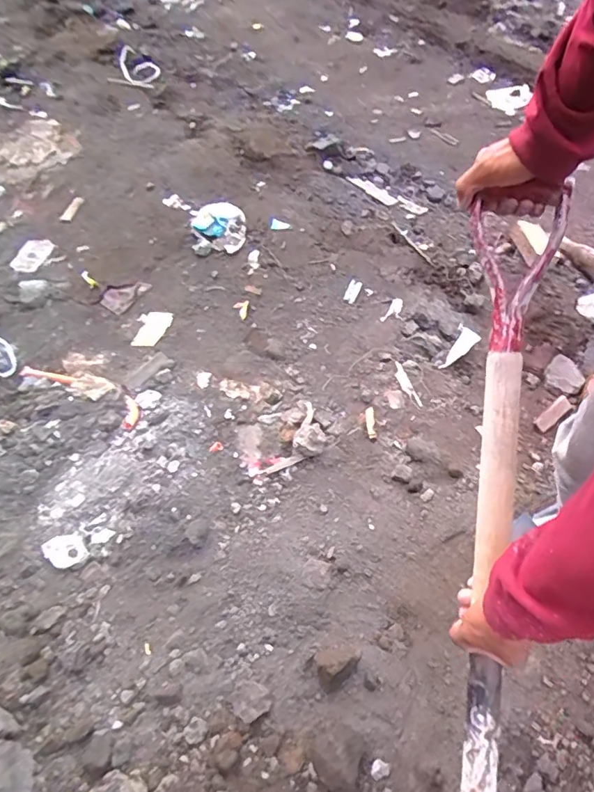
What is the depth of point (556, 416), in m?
1.132
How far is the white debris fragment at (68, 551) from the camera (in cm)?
101.7
